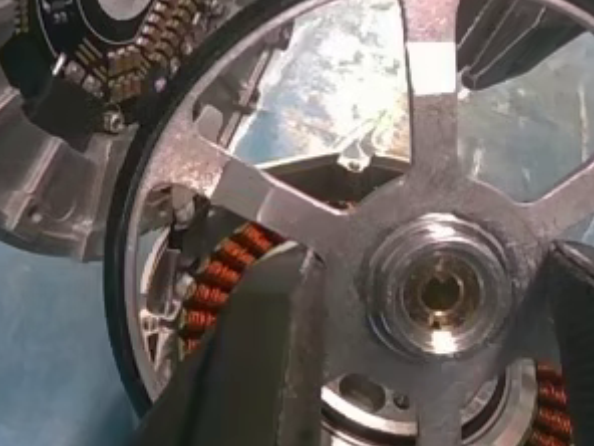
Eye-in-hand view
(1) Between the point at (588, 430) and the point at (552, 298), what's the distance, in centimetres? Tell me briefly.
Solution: The straight-line distance between the point at (588, 430) and the point at (552, 298) is 1.7 cm.
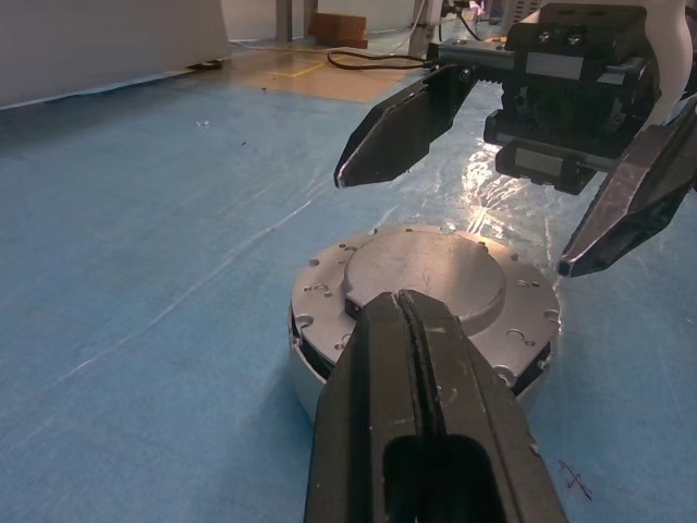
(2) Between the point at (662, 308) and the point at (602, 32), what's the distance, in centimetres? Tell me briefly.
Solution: The straight-line distance between the point at (662, 308) and the point at (602, 32) is 16.8 cm.
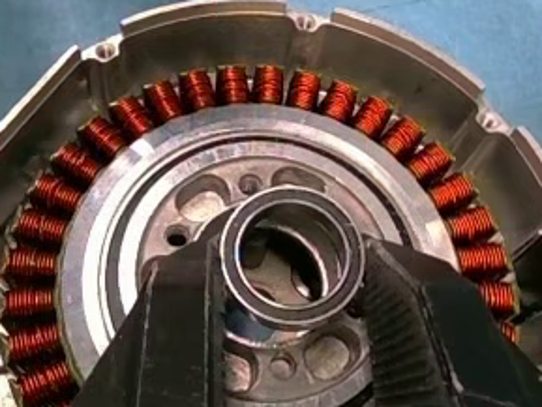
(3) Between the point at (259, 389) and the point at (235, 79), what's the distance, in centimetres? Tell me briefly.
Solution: The straight-line distance between the point at (259, 389) and the point at (235, 79) is 5.2 cm.
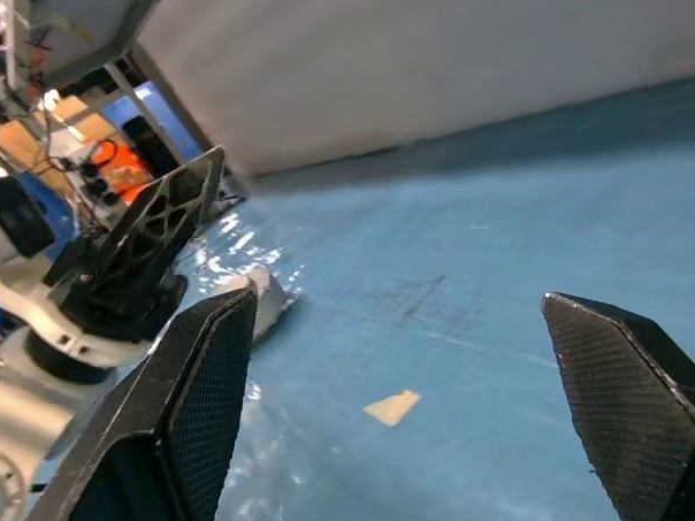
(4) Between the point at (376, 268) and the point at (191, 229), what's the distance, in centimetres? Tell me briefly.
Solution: The straight-line distance between the point at (376, 268) and the point at (191, 229) is 23.8 cm.
